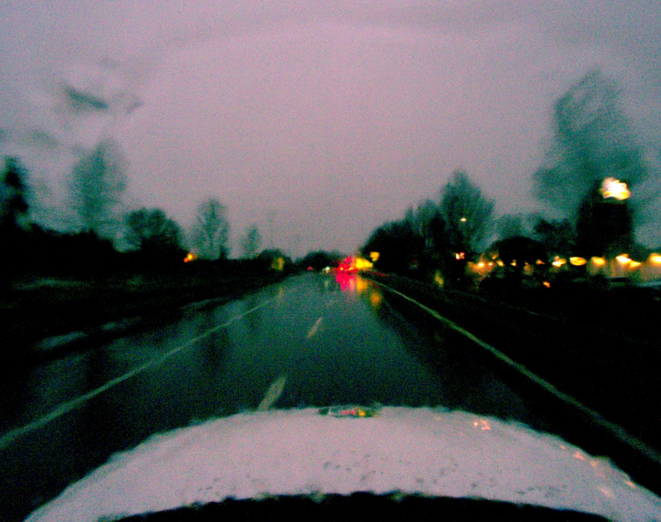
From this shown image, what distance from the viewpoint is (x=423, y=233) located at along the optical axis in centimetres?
3187

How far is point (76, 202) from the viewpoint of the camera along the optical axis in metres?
15.6

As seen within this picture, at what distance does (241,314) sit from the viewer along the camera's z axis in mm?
12327

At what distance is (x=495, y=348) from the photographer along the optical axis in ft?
21.5

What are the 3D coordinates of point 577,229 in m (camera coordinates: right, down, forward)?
(6.80, -0.85, 10.15)

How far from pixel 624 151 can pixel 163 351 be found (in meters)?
11.8

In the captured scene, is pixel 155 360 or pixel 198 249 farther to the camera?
pixel 198 249

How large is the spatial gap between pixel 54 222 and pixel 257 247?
31311 millimetres

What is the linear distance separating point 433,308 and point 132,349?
10363 mm

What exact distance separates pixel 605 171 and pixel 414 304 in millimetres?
6896

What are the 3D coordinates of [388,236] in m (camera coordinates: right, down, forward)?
(6.86, -2.84, 43.92)

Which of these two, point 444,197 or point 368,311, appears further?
point 368,311

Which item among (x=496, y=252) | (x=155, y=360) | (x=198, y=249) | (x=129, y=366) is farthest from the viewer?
(x=496, y=252)

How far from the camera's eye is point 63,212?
15958mm

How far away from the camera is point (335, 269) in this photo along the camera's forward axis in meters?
69.8

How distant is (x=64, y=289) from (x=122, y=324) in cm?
3698

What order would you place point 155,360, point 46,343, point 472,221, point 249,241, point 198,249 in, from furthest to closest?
point 249,241 → point 198,249 → point 472,221 → point 46,343 → point 155,360

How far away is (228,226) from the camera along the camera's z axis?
3248 centimetres

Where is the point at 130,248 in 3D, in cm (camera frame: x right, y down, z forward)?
(-872, -56, 1698)

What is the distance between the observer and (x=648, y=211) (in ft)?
29.5

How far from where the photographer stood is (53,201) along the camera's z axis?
15.2m

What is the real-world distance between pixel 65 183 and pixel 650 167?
2071cm
